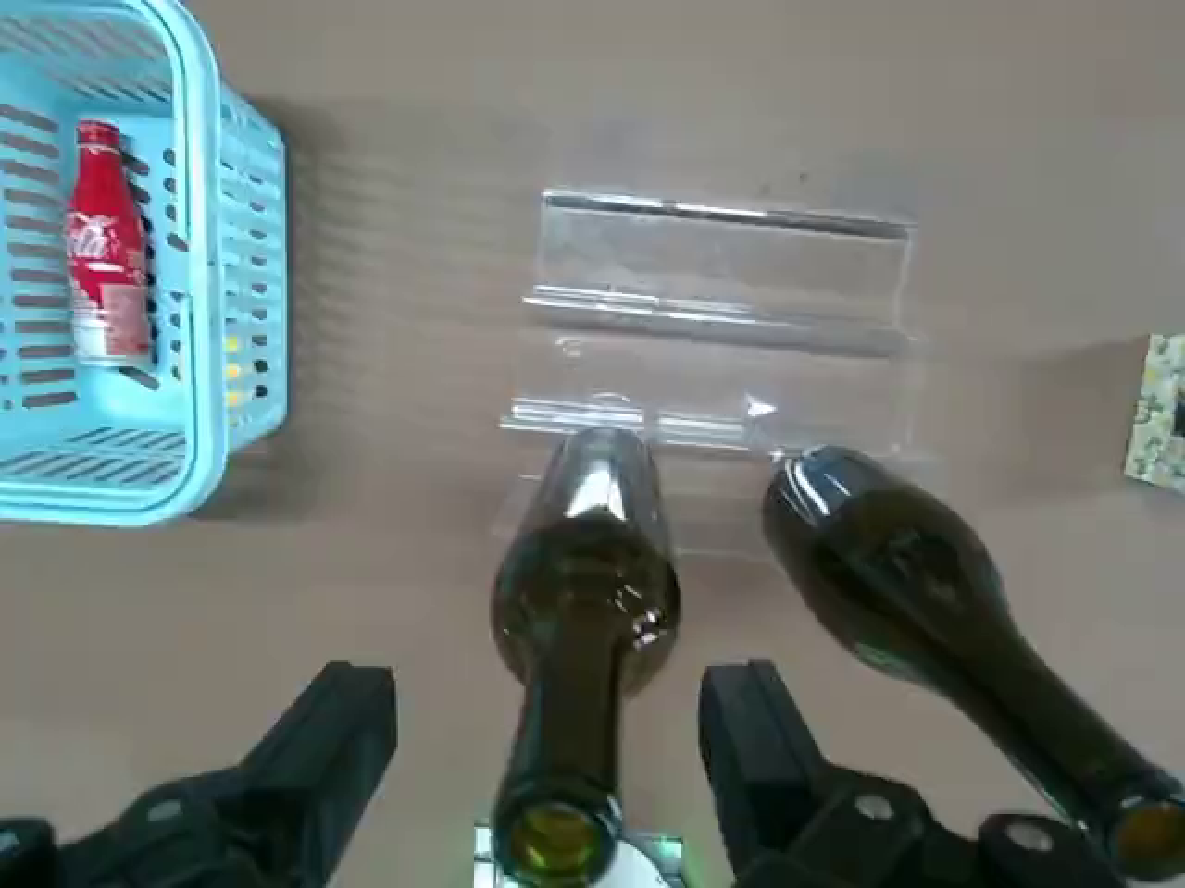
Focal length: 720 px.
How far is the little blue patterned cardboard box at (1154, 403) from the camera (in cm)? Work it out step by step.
True size ≈ 12.1 cm
Endpoints: (1154, 335), (1154, 483)
Size in pixels = 483 - 335 = 148 px
Depth = focal length · true size / size in pixels = 720 · 12.1 / 148 = 58.9 cm
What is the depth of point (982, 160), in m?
0.562
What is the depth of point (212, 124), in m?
0.411
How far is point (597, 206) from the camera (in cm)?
57.4
